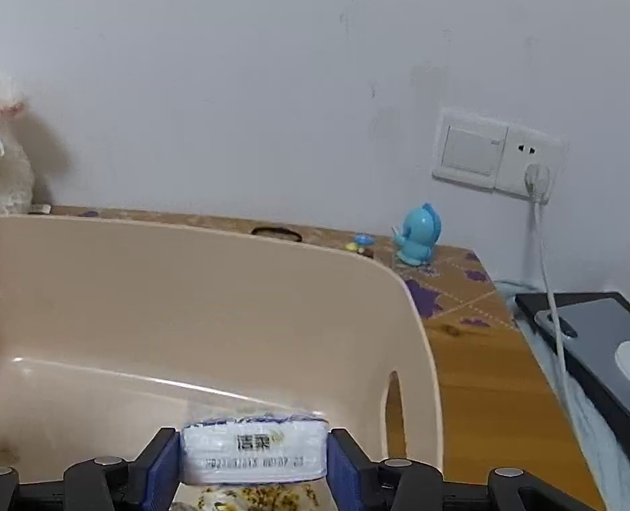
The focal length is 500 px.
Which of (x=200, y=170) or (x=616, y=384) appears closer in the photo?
(x=616, y=384)

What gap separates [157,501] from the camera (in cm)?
9.6

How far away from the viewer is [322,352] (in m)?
0.318

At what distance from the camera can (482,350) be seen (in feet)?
1.451

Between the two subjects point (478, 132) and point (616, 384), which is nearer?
point (616, 384)

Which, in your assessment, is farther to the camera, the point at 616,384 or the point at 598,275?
the point at 598,275

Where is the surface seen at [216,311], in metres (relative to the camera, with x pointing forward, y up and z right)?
(0.315, -0.035, -0.062)

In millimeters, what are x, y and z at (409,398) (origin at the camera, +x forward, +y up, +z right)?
(216, -62, 43)

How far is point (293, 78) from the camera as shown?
57.6cm

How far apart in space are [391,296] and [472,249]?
1.426 feet

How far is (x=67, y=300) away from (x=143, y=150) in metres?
0.335

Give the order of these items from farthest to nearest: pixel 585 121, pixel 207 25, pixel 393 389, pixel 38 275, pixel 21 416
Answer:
pixel 585 121
pixel 207 25
pixel 38 275
pixel 21 416
pixel 393 389

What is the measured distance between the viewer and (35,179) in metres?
0.612

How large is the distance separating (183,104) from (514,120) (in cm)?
41.1

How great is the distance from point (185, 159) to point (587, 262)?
23.08 inches

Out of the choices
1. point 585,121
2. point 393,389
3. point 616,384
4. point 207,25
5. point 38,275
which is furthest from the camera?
point 585,121

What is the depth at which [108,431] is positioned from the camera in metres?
0.287

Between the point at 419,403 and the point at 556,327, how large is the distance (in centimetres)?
40.2

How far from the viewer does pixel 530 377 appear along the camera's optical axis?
415 millimetres

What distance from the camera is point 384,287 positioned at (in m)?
0.281

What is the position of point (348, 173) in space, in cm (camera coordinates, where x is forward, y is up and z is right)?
(62.7, 10.2, 4.3)

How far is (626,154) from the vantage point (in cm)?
61.1

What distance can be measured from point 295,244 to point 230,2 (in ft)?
1.261
